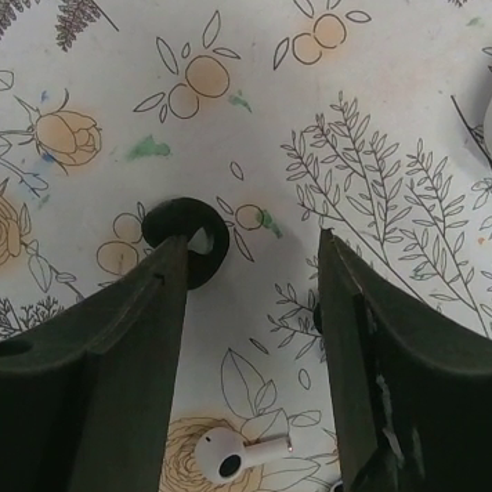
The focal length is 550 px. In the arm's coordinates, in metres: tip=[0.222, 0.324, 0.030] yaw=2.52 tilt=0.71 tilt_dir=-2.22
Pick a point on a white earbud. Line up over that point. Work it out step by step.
White earbud: pixel (221, 453)
Going straight down, the gripper lands at: (251, 232)
Gap right in the picture: about -0.010 m
Gap up in the picture: about -0.069 m
Picture right, in the arm's axes = (cos(yaw), sin(yaw)) = (cos(2.52), sin(2.52)) = (-0.813, 0.582)
Picture up, in the arm's axes = (-sin(yaw), cos(yaw)) = (-0.582, -0.813)
Move = gap right * picture right + gap up * picture up = -0.010 * (-0.813, 0.582) + (-0.069) * (-0.582, -0.813) = (0.048, 0.050) m
Target = tip + move = (0.222, 0.324) + (0.048, 0.050) = (0.270, 0.374) m
Length of the move = sqrt(0.048^2 + 0.050^2) = 0.069 m
Lined up already (within 0.02 m)? 0.069 >= 0.02, so no
